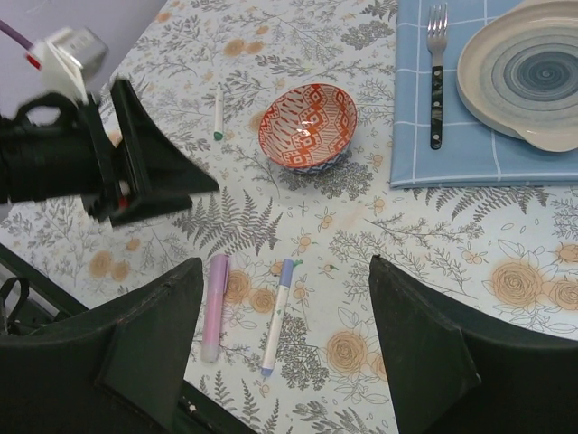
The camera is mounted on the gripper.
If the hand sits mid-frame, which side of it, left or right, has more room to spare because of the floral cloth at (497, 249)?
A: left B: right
A

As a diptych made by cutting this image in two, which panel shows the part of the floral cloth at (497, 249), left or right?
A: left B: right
B

